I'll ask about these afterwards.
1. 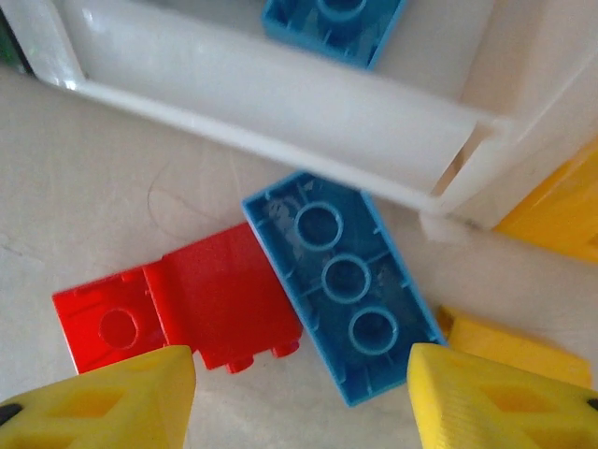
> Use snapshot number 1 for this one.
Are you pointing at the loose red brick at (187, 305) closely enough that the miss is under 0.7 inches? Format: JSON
{"answer": false}
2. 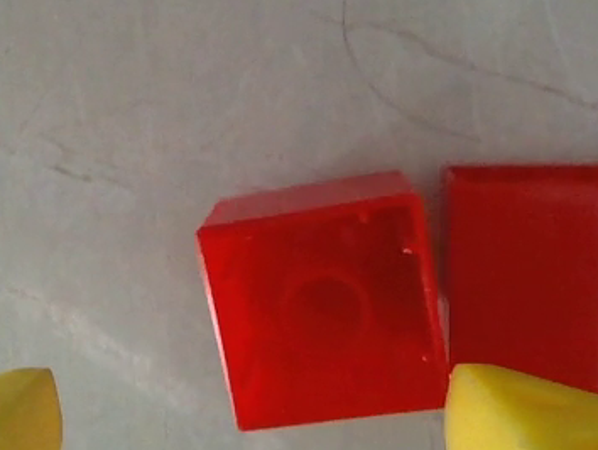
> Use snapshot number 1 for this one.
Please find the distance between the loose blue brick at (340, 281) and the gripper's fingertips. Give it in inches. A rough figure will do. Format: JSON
{"answer_in": 1}
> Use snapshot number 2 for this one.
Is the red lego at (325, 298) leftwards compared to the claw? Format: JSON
{"answer": false}
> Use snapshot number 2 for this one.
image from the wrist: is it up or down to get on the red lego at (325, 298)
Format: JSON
{"answer": "up"}
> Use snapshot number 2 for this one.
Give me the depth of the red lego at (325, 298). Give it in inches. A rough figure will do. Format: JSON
{"answer_in": 4}
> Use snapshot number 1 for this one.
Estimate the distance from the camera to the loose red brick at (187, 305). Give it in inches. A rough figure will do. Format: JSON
{"answer_in": 4}
